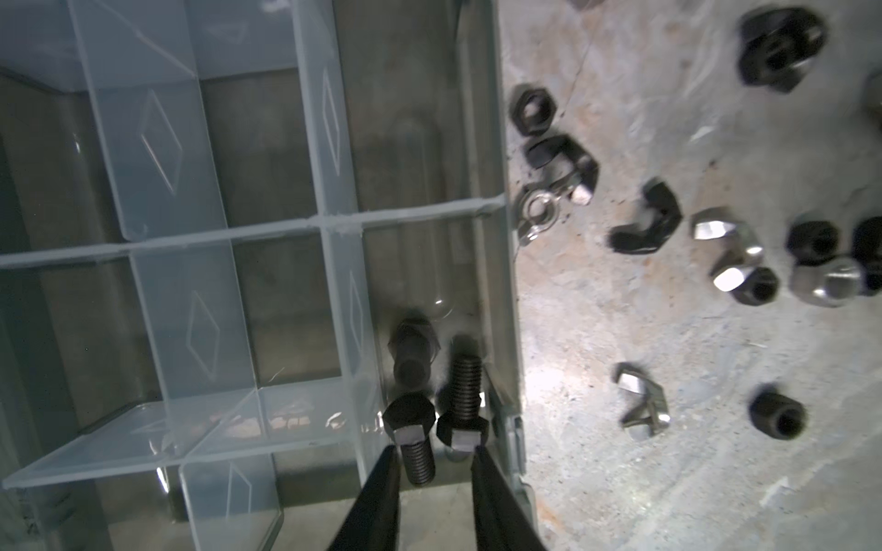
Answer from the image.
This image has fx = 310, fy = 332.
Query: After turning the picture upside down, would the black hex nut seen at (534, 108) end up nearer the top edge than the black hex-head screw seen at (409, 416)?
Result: No.
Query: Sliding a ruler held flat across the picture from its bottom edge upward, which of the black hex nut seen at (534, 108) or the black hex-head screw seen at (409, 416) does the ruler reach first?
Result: The black hex-head screw.
